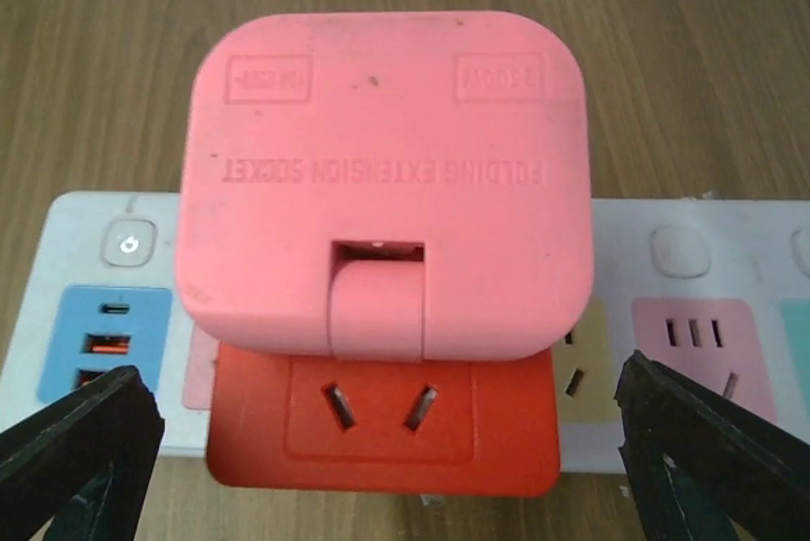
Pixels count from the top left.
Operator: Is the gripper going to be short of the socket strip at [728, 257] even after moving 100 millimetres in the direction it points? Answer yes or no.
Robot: no
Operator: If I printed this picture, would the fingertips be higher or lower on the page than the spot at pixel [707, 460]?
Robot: higher
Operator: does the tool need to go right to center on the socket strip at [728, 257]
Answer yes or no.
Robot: yes
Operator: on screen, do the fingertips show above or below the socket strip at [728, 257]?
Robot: below
